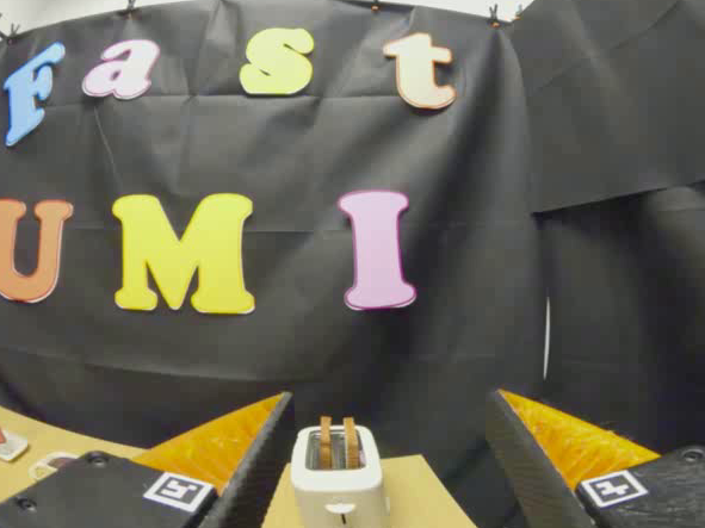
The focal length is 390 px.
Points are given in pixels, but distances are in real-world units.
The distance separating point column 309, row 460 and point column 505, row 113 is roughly 1063 millimeters.
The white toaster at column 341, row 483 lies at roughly 409 millimeters from the camera.
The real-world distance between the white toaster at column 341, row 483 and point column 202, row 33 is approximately 1248 millimeters.
